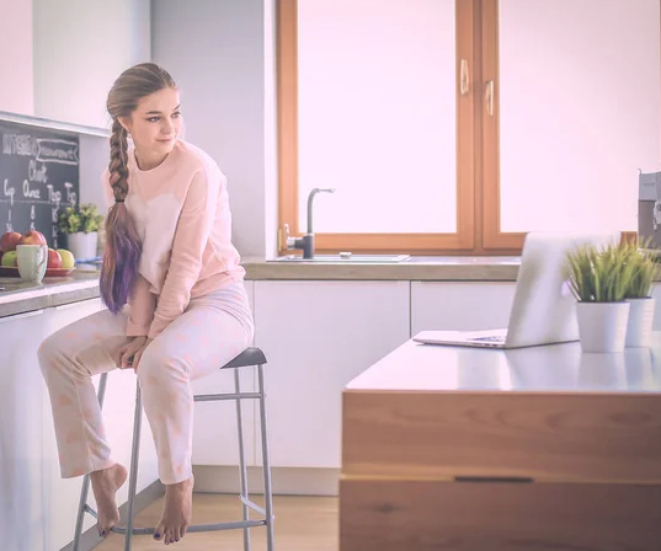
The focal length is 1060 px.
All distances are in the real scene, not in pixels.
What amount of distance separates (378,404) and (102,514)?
1266 millimetres

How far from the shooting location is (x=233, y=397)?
3.03m

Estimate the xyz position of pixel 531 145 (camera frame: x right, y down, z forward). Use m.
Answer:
(0.83, -0.54, 4.37)

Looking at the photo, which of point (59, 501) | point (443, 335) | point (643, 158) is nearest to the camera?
point (443, 335)

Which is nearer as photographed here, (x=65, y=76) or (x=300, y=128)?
(x=65, y=76)

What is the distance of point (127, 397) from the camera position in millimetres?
3520

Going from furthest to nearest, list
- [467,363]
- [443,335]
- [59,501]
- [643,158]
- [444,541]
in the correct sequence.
[643,158] > [59,501] > [443,335] > [467,363] > [444,541]

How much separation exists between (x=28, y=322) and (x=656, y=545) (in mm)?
1793

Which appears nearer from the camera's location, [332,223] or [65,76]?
[65,76]

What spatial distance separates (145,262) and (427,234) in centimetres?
194

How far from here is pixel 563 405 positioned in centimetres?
163

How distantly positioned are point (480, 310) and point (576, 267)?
1698 millimetres

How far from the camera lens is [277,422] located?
3.98 m

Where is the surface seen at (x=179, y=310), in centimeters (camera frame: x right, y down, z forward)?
(-39, 9, 271)

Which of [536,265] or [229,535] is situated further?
[229,535]

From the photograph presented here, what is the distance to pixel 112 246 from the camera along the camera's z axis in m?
2.72

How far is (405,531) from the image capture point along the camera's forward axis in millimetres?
1621

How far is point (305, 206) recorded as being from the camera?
179 inches

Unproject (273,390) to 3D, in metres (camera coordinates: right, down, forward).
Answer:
(-0.21, 0.43, 3.97)

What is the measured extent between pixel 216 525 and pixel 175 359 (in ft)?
1.90

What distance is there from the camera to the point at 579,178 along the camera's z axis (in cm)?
436

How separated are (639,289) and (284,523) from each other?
6.31 ft

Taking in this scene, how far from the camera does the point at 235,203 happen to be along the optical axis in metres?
4.32
